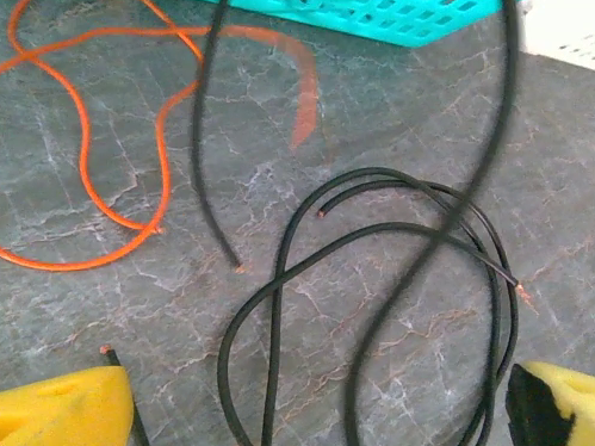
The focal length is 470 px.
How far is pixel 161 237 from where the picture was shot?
157 mm

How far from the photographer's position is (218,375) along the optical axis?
0.15 m

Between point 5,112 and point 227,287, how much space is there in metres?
0.09

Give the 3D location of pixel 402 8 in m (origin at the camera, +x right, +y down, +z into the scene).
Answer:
(0.045, -0.091, 0.195)

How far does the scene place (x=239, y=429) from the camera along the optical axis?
141mm

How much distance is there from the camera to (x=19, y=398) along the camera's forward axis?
0.08 metres

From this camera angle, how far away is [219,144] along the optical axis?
0.18m

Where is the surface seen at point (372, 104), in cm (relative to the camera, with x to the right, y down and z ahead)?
(3.5, -5.5, 21.6)

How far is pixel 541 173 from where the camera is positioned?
0.26 meters

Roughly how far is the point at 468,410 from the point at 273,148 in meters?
0.13

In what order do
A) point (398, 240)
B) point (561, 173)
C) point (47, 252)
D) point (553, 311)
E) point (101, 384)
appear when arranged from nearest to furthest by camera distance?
point (101, 384), point (47, 252), point (398, 240), point (553, 311), point (561, 173)

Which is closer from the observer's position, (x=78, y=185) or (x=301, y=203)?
(x=78, y=185)

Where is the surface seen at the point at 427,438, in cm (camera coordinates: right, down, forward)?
(4.9, 8.1, 17.6)

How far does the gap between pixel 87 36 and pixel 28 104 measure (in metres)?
0.03

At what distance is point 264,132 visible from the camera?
18.6cm

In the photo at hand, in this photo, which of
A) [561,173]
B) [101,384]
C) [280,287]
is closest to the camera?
[101,384]

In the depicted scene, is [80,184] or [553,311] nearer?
[80,184]

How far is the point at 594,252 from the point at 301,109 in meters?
0.19

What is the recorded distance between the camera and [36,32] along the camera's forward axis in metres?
0.16

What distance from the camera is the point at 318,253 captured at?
0.18 metres

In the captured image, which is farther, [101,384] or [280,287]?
[280,287]

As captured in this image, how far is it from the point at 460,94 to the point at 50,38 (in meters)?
0.19

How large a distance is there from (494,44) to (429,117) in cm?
8.7
